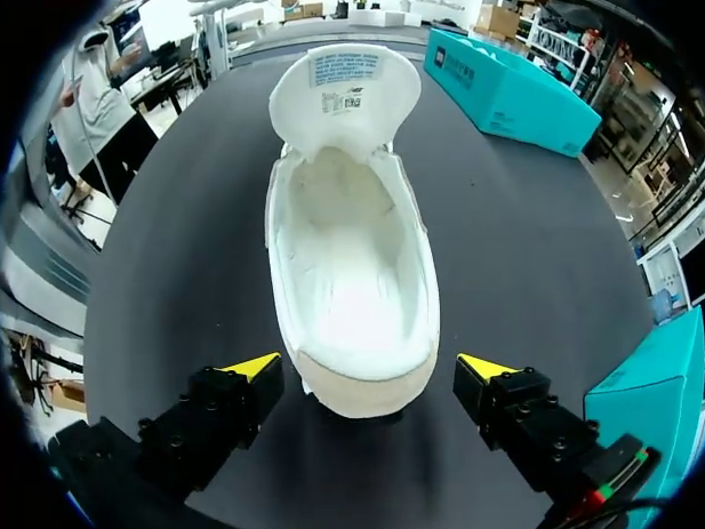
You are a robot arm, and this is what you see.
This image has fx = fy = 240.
Which of the surface at (531, 152) and the surface at (542, 232) is the camera farther from?

the surface at (531, 152)

Which of the surface at (311, 427) and the surface at (169, 342) is the camera farther from?

the surface at (169, 342)

Which of the surface at (331, 473) and the surface at (485, 335) is the camera farther from?

the surface at (485, 335)

